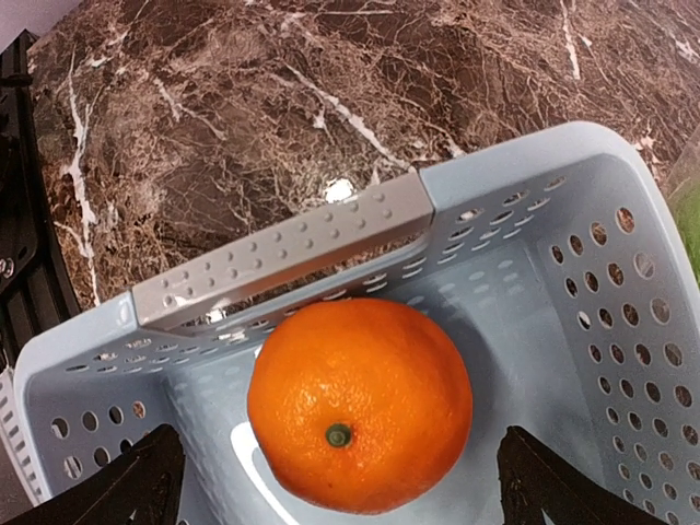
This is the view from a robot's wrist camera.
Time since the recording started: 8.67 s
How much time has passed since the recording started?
8.67 s have passed since the recording started.
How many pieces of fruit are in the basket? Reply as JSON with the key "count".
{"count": 1}
is pixel (x=571, y=242) closer than 28 cm to the camera
Return a boolean.
true
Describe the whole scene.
An orange citrus fruit with a green stem spot sits in a light blue plastic basket with holes in its sides and a grey handle. The basket is on a brown marbled surface with white veins. Dark gripper fingers show at the bottom of the view, and part of a black object is at the left.
Where along the depth axis is the light blue basket at (x=286, y=246), counting from the camera? Measure in centimetres. A rough figure will do.
around 8 cm
Along the viewing direction, how far away is pixel (x=328, y=386)? Measure in centimetres. A rough figure will do.
around 9 cm
How far away from the viewer does the round orange at (x=360, y=404) sit? Measure in centimetres. A rough figure will do.
around 9 cm
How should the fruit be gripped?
Gently around its sides, without squeezing.
